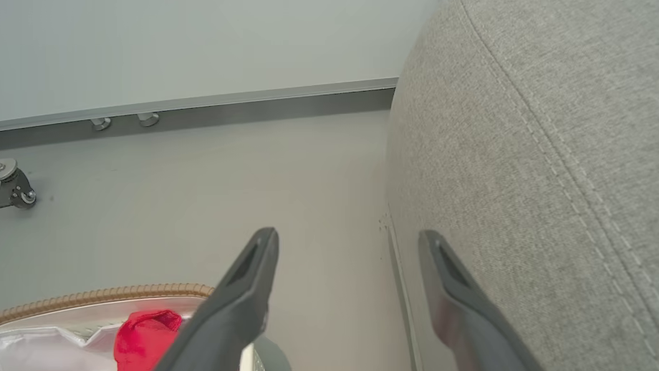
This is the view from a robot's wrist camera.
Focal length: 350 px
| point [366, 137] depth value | 636 mm |
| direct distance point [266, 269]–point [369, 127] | 579 mm |
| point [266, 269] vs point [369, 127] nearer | point [266, 269] |
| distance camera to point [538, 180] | 149 mm |
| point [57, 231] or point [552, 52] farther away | point [57, 231] |
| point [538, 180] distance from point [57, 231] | 679 mm |
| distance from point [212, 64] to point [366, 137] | 282 mm |
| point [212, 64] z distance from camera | 582 mm |
